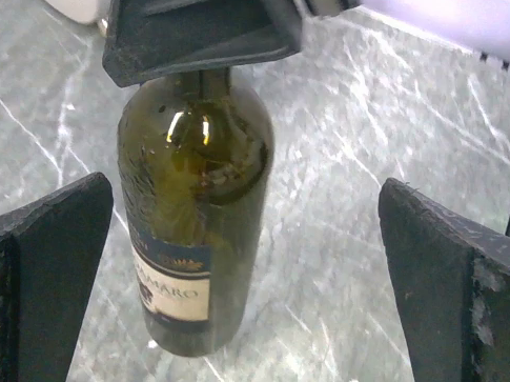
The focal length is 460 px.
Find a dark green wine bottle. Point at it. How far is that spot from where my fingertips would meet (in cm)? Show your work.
Where the fingertips would meet: pixel (244, 185), depth ~ 14.9 cm
Dark green wine bottle: pixel (194, 126), depth ~ 18.2 cm
Forward = object depth - fingertip depth = 18.2 - 14.9 = 3.3 cm
Right of the fingertips ~ -2.1 cm
Down from the fingertips ~ -2.0 cm
Distance = sqrt(forward**2 + right**2 + down**2) = sqrt(3.3**2 + (-2.1)**2 + (-2.0)**2) = 4.4 cm
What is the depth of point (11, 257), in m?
0.089
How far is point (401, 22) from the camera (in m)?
0.618
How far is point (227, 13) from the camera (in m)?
0.137
